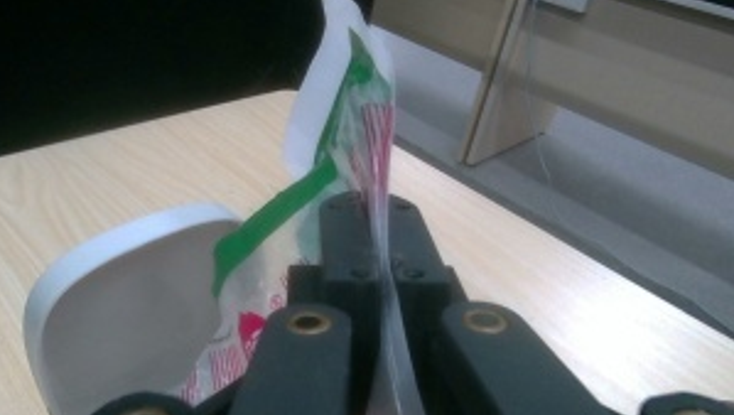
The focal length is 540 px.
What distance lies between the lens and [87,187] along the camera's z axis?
433 millimetres

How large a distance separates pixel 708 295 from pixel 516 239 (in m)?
1.405

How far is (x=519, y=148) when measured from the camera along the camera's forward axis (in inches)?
83.69

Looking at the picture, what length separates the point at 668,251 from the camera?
1.748 metres

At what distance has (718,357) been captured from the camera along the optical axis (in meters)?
0.415

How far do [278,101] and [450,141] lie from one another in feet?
4.856

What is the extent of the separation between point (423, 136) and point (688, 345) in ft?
5.528

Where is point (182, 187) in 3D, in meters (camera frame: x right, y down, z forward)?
(-0.163, -0.017, 0.458)

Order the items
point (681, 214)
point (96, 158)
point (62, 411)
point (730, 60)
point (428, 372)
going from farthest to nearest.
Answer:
point (681, 214), point (730, 60), point (96, 158), point (62, 411), point (428, 372)

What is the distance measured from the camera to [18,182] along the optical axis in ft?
1.386

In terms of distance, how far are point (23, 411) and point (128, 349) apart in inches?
6.91

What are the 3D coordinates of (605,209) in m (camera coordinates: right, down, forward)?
(0.792, 0.007, 1.875)

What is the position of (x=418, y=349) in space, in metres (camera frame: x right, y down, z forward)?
(0.007, 0.021, 0.080)

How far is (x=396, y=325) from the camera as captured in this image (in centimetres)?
7.9

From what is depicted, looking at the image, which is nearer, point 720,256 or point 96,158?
point 96,158

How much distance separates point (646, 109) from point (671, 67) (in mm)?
124

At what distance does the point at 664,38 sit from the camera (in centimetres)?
138.4

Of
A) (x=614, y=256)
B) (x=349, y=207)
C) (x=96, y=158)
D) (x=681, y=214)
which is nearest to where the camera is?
(x=349, y=207)

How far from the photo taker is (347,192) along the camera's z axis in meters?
0.120

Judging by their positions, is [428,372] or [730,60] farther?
[730,60]

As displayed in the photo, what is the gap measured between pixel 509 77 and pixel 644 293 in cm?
134.9

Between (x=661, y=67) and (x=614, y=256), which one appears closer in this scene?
(x=661, y=67)

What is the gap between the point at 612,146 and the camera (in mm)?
2287
